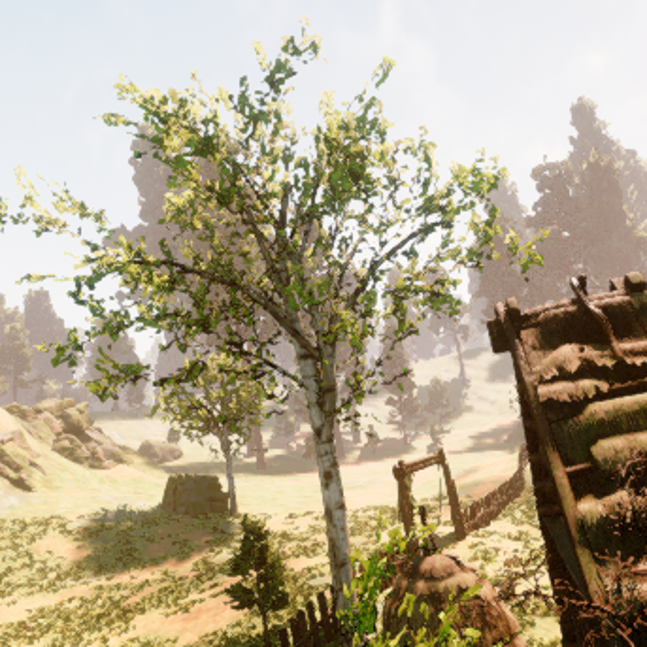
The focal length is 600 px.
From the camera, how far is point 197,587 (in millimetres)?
25756

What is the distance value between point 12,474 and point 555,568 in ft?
123

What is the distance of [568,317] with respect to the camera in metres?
9.81

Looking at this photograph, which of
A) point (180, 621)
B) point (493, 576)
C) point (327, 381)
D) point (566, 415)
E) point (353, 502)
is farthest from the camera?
point (353, 502)

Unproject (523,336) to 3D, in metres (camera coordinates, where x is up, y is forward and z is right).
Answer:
(-0.22, 9.98, 3.42)

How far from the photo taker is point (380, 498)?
1760 inches

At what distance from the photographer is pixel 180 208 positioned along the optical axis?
70.9 ft

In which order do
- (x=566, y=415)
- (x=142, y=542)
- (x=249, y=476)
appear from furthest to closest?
1. (x=249, y=476)
2. (x=142, y=542)
3. (x=566, y=415)

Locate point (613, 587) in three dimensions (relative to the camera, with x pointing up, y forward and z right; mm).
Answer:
(-2852, 6383, 3161)

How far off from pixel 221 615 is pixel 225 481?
31.9 metres

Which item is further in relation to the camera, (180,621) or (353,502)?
(353,502)

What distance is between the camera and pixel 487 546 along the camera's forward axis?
24.1 metres

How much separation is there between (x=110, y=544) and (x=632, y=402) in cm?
3102

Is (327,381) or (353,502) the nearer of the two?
(327,381)

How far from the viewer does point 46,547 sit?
107 ft

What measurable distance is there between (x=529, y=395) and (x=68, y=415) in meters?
49.4

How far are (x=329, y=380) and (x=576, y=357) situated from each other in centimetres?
867

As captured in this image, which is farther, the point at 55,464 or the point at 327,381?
the point at 55,464

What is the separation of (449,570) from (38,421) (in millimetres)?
44040

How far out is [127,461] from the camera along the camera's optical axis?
52886 mm

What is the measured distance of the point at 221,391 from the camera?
36.1m

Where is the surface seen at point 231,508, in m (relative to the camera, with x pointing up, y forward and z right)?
(-11.15, 37.67, -5.39)

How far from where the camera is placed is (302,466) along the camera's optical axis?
225 feet
